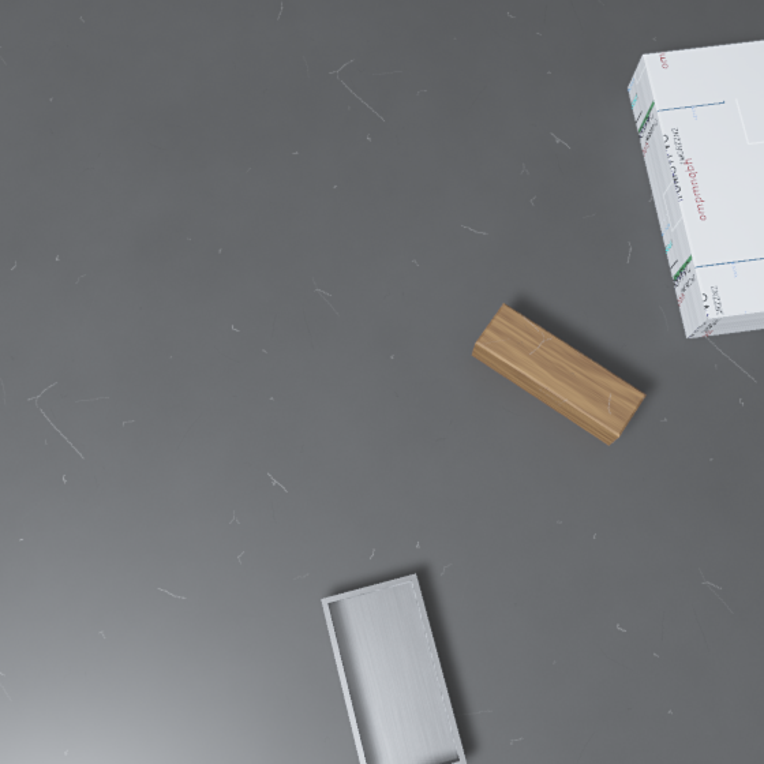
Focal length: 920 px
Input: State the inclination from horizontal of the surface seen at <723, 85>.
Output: 0 degrees
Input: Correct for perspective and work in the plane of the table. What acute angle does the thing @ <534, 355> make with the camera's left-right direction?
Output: 35 degrees
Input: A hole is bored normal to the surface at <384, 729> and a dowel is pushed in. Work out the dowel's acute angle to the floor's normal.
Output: 0 degrees
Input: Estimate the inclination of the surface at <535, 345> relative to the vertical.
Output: 90 degrees
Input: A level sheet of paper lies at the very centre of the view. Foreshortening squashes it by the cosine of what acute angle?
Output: 16 degrees
